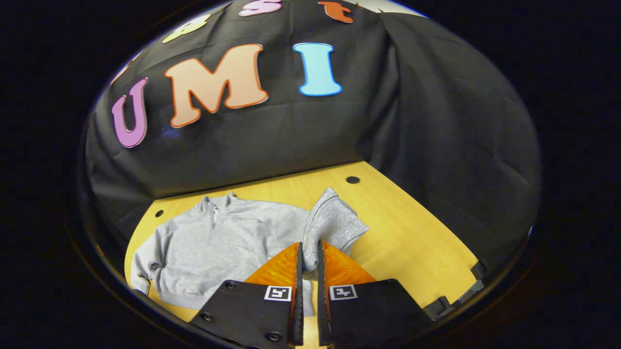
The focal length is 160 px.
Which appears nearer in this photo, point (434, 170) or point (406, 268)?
point (406, 268)

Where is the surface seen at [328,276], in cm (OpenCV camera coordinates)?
(1.1, 7.1, 8.0)

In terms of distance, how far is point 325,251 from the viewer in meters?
0.118

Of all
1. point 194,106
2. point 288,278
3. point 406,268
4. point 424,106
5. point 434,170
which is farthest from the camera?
point 434,170

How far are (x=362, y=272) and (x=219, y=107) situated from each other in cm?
36.5

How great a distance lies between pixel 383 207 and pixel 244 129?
334mm

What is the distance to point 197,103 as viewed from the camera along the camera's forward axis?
0.726 ft

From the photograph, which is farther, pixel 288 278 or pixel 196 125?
pixel 196 125

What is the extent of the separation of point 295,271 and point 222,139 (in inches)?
12.83

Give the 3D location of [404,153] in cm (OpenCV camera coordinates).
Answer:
(32.3, -9.6, 46.4)

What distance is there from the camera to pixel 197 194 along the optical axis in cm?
37.1

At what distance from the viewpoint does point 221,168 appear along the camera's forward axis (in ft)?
1.103

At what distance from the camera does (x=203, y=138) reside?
0.913 ft

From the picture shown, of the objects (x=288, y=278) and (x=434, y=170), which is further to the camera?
(x=434, y=170)

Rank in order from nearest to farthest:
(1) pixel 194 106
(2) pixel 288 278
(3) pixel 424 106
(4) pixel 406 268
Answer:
(2) pixel 288 278 < (4) pixel 406 268 < (1) pixel 194 106 < (3) pixel 424 106

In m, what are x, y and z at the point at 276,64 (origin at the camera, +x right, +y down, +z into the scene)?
(-0.070, -0.258, 0.225)

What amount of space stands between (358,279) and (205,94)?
0.386m

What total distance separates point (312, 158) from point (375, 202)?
195mm

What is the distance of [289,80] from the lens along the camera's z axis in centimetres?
25.6

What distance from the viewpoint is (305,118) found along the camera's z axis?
0.317 metres

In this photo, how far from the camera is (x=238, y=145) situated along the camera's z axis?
0.314 metres

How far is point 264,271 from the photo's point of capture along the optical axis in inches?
3.27

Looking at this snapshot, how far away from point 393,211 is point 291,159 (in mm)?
260
